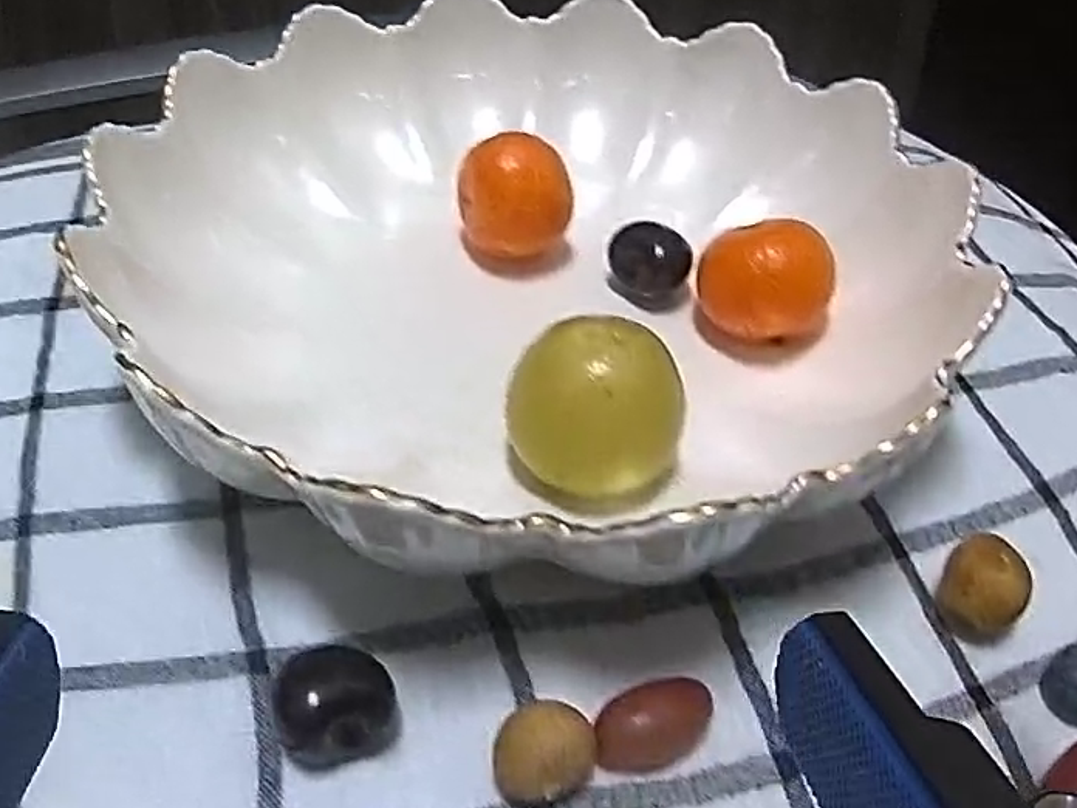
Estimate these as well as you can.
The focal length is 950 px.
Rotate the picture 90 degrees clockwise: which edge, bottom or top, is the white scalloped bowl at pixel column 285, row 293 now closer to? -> top
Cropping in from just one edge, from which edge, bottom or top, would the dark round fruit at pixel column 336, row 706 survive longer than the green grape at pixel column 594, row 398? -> top
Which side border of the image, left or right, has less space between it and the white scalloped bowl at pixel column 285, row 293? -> left
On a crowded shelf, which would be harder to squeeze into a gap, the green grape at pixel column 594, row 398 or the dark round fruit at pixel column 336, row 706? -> the green grape
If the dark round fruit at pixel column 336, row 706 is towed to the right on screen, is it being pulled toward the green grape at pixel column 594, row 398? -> yes
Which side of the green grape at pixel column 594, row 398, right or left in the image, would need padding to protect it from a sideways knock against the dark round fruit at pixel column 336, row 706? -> left
